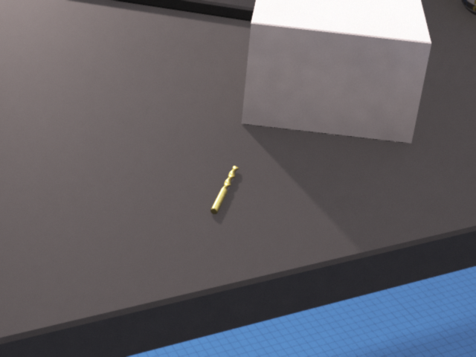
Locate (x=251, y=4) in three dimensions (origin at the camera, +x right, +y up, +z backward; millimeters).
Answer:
(11, 145, -779)

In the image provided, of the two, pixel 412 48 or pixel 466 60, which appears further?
pixel 466 60

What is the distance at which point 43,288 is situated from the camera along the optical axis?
0.445 meters

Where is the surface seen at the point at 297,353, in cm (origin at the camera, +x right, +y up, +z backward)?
(11.9, -34.8, -186.1)

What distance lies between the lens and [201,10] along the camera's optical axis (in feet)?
2.557

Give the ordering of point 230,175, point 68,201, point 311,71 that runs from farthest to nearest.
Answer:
1. point 311,71
2. point 230,175
3. point 68,201

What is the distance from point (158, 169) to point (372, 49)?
0.152m

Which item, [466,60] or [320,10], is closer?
[320,10]

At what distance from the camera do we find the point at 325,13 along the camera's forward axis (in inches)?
23.72

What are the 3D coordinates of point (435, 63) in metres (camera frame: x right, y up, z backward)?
(0.154, 0.090, -0.732)

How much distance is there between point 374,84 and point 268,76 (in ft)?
0.220

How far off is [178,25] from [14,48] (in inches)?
5.40

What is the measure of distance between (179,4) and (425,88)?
22.2 centimetres

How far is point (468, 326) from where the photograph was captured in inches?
78.03

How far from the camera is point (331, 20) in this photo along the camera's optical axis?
23.29 inches

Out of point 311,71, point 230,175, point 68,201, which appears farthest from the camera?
point 311,71

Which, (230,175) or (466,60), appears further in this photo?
(466,60)

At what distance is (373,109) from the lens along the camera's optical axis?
0.599 meters

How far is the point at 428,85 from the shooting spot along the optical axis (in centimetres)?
69.3

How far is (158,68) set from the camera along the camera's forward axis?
2.226 feet

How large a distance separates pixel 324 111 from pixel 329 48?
43 millimetres

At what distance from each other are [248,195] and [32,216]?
0.399ft

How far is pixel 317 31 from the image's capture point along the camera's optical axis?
0.576 m
